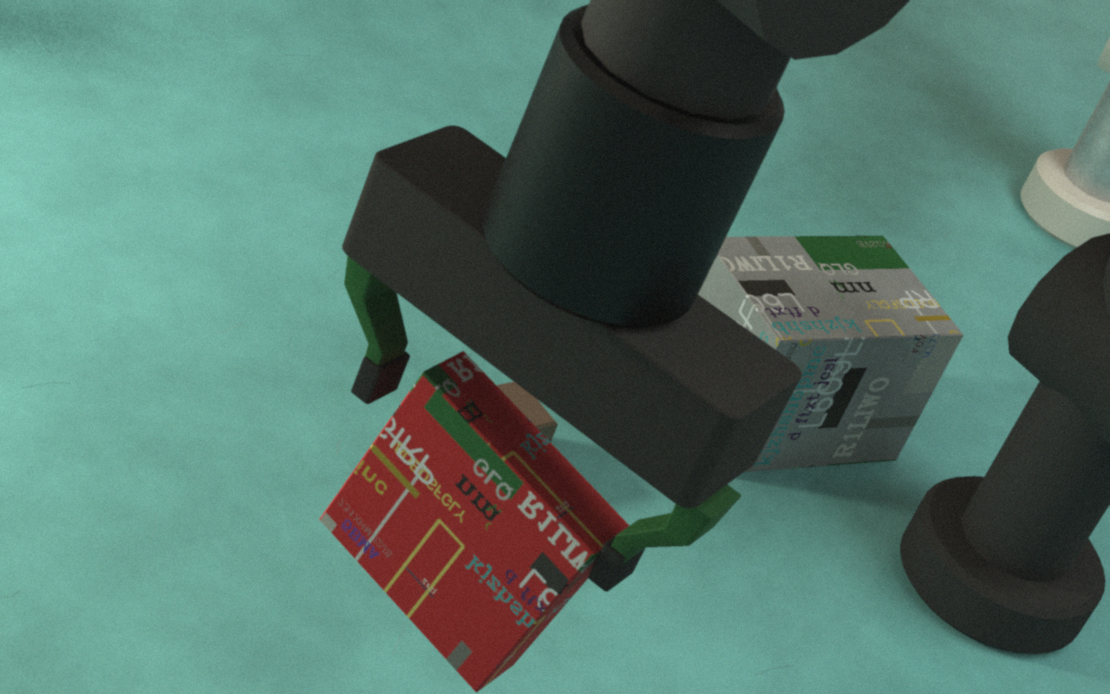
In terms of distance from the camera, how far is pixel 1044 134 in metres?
1.581

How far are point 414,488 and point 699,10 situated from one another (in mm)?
223

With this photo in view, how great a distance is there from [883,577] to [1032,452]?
0.112 m

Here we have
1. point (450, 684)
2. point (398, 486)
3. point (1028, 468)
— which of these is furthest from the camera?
point (1028, 468)

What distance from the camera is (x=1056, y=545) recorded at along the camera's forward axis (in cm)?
106.1

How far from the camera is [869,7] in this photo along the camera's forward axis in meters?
0.591

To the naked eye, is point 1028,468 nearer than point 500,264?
No

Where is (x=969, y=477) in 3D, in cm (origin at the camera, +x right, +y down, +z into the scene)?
(23.0, 7.2, 113.2)

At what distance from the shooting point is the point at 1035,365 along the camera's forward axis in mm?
1026

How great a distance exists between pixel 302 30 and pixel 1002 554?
0.589m

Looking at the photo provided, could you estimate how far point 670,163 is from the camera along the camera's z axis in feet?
1.989

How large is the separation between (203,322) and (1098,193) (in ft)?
2.221

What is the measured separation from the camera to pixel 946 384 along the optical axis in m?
1.263

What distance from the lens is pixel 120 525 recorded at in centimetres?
95.5

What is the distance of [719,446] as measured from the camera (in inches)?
25.01

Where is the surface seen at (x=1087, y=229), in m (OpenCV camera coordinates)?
(0.375, -0.083, 1.437)

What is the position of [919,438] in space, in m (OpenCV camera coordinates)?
(0.216, 0.054, 1.209)

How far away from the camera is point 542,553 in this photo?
0.702m

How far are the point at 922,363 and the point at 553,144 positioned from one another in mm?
554

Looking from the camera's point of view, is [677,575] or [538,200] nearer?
[538,200]

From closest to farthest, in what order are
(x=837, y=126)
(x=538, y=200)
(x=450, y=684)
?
(x=538, y=200) < (x=450, y=684) < (x=837, y=126)

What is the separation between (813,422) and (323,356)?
0.890 feet
